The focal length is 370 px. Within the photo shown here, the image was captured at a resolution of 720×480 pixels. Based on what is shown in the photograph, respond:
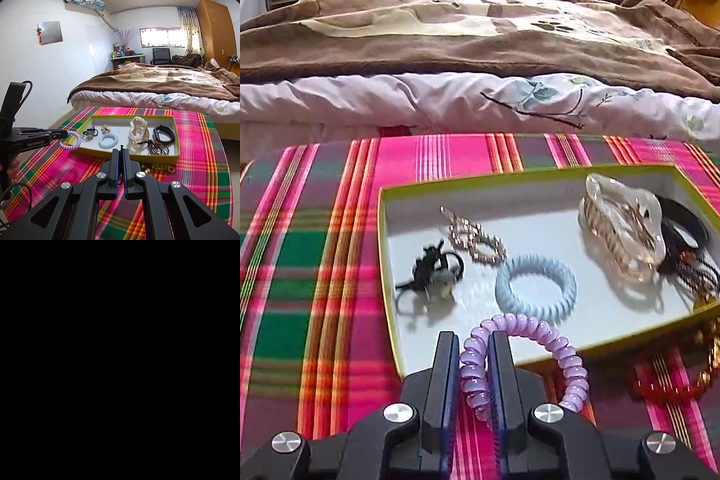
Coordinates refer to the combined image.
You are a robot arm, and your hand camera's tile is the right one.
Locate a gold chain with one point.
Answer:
(717, 336)

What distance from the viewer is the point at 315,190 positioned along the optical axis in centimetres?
30.8

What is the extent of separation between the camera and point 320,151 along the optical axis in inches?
13.78

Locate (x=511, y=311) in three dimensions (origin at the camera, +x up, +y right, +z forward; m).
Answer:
(-0.046, 0.020, 0.229)

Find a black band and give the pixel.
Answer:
(687, 222)

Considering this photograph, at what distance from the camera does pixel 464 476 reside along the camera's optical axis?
0.162 metres

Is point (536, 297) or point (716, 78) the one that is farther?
point (716, 78)

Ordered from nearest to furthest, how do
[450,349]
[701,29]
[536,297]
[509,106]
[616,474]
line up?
[616,474] < [450,349] < [536,297] < [509,106] < [701,29]

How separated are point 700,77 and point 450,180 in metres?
1.020

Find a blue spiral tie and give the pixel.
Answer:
(535, 288)

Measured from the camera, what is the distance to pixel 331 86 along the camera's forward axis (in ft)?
1.878

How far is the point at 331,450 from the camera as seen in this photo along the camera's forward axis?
6.9cm

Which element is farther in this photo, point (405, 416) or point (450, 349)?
point (450, 349)

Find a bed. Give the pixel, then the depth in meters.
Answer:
(450, 69), 0.645 meters

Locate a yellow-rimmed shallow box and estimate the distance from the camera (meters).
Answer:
(384, 259), 0.230 meters

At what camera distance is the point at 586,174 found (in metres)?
0.305

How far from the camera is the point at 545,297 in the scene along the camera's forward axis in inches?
9.63

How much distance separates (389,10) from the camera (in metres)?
0.843

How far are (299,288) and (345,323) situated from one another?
4.8cm

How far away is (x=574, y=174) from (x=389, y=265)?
170mm

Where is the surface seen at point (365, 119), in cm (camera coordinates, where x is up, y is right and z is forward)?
(21.2, -20.0, 59.4)

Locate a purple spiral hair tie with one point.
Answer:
(522, 366)

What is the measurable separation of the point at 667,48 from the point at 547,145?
1101mm
